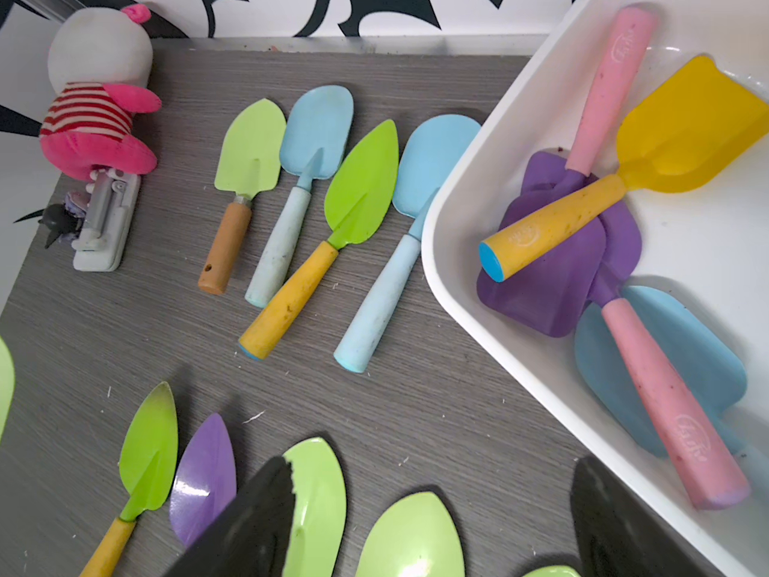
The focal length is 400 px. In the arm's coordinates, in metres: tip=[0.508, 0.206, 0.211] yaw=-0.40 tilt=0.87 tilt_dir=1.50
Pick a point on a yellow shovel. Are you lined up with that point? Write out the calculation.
Yellow shovel: at (688, 130)
Spot straight below the gripper: (546, 427)
Offset right in the image ≈ 0.103 m
Offset up in the image ≈ 0.162 m
Image right, in the arm's axes = (cos(yaw), sin(yaw)) = (cos(-0.40), sin(-0.40)) = (0.921, -0.389)
Image up, in the arm's axes = (-sin(yaw), cos(yaw)) = (0.389, 0.921)
Move = offset right * image right + offset up * image up = 0.103 * (0.921, -0.389) + 0.162 * (0.389, 0.921) = (0.158, 0.109) m
Goal = tip + move = (0.508, 0.206) + (0.158, 0.109) = (0.666, 0.315) m
Length of the move = sqrt(0.158^2 + 0.109^2) = 0.192 m
Lined up (within 0.02 m)? 0.192 >= 0.02, so no
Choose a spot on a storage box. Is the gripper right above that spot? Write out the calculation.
Storage box: at (449, 280)
Spot straight below the gripper: (546, 427)
Offset right in the image ≈ -0.042 m
Offset up in the image ≈ 0.078 m
Image right, in the arm's axes = (cos(yaw), sin(yaw)) = (cos(-0.40), sin(-0.40)) = (0.921, -0.389)
Image up, in the arm's axes = (-sin(yaw), cos(yaw)) = (0.389, 0.921)
Move = offset right * image right + offset up * image up = -0.042 * (0.921, -0.389) + 0.078 * (0.389, 0.921) = (-0.008, 0.088) m
Goal = tip + move = (0.508, 0.206) + (-0.008, 0.088) = (0.500, 0.294) m
Length of the move = sqrt((-0.008)^2 + 0.088^2) = 0.088 m
Lined up (within 0.02 m)? 0.088 >= 0.02, so no
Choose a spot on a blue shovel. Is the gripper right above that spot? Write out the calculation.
Blue shovel: at (695, 355)
Spot straight below the gripper: (546, 427)
Offset right in the image ≈ 0.088 m
Offset up in the image ≈ 0.038 m
Image right, in the arm's axes = (cos(yaw), sin(yaw)) = (cos(-0.40), sin(-0.40)) = (0.921, -0.389)
Image up, in the arm's axes = (-sin(yaw), cos(yaw)) = (0.389, 0.921)
Move = offset right * image right + offset up * image up = 0.088 * (0.921, -0.389) + 0.038 * (0.389, 0.921) = (0.096, 0.001) m
Goal = tip + move = (0.508, 0.206) + (0.096, 0.001) = (0.604, 0.207) m
Length of the move = sqrt(0.096^2 + 0.001^2) = 0.096 m
Lined up (within 0.02 m)? 0.096 >= 0.02, so no
